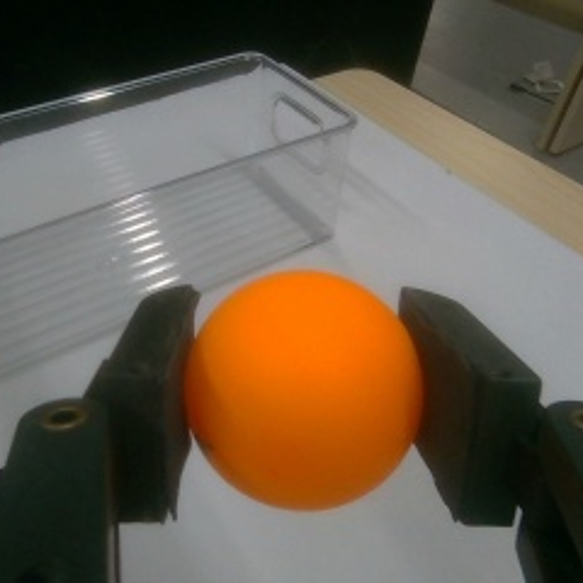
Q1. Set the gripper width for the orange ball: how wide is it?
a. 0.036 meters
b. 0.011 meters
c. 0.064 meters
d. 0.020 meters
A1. a. 0.036 meters

